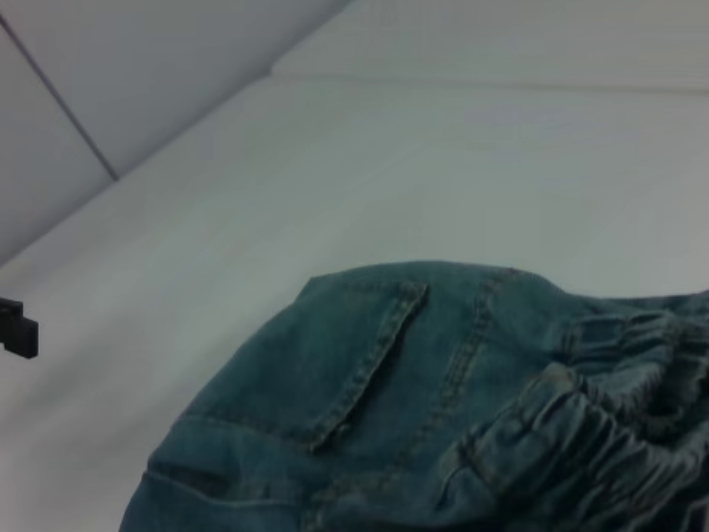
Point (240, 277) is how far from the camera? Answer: Point (240, 277) sits about 66.4 cm away.
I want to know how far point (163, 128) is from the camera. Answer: About 100.2 cm.
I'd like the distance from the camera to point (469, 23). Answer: 85.9 cm, roughly.
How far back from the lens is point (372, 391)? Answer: Point (372, 391) sits about 43.9 cm away.
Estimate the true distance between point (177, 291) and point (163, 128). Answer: Roughly 35.9 cm in a straight line.
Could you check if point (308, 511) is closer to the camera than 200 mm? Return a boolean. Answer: False
